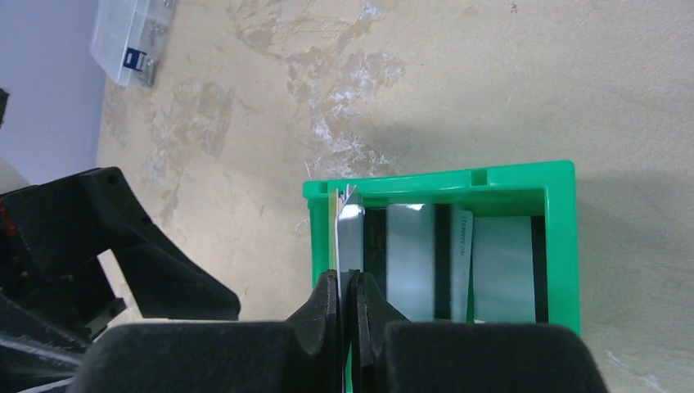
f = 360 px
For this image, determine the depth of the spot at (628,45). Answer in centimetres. 18.4 centimetres.
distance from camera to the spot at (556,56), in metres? 0.204 metres.
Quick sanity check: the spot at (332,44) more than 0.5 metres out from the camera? Nope.
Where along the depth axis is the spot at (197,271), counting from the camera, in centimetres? 21.4 centimetres.
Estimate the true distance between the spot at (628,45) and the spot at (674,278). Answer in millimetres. 121 millimetres.
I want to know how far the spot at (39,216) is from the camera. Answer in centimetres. 18.5 centimetres.
